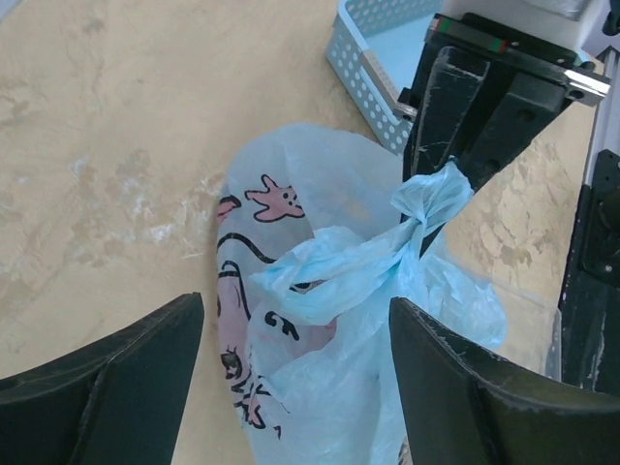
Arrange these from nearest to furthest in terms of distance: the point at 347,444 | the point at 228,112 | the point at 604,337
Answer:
1. the point at 347,444
2. the point at 228,112
3. the point at 604,337

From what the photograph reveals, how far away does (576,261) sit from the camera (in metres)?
0.539

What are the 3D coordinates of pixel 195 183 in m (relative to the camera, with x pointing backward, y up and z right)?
(-0.431, 0.050, -0.118)

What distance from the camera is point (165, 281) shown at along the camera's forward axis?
398 mm

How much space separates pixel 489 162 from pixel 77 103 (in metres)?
0.401

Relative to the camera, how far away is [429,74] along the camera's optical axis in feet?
0.654

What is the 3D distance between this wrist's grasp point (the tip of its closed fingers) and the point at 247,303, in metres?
0.201

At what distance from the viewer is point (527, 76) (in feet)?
0.550

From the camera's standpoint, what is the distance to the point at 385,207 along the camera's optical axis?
0.314 m

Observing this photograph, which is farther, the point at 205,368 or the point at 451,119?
the point at 205,368

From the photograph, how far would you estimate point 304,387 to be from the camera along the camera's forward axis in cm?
22.9

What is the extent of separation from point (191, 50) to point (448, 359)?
47.5 centimetres

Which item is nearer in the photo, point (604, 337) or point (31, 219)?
point (31, 219)

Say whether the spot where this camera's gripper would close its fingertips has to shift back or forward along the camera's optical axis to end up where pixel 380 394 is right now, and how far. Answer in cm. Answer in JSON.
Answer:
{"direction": "forward", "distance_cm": 8.8}

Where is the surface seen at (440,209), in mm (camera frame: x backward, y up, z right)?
(-214, 12, 67)

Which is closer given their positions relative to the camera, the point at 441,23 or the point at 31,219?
the point at 441,23

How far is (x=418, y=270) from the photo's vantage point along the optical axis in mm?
230

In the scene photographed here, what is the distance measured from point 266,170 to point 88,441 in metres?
0.290

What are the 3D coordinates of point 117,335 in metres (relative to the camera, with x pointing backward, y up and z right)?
(-0.103, -0.025, -0.047)

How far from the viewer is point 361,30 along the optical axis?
1.672 feet

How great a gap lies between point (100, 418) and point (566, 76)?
19.5 centimetres

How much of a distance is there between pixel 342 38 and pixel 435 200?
317 mm

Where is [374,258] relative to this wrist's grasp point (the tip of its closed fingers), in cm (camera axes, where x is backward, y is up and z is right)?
(-6.3, 1.3, 3.8)

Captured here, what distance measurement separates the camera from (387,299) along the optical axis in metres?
0.220

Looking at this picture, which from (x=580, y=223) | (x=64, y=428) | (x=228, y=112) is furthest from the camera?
(x=580, y=223)

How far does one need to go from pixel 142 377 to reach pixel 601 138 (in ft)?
2.380

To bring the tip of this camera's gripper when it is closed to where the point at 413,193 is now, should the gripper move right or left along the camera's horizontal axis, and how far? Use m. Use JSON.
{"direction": "right", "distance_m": 0.057}
